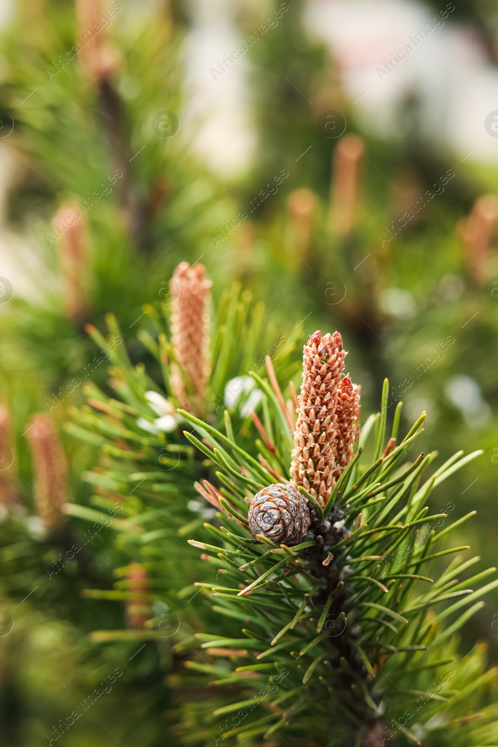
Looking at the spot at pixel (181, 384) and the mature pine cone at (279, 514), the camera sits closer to the mature pine cone at (279, 514).
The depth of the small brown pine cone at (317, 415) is 25.1 cm.
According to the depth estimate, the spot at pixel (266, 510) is 24.7 cm from the camera.
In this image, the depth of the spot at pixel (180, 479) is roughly 33.5 cm.
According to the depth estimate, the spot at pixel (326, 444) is 25.5 cm from the camera.
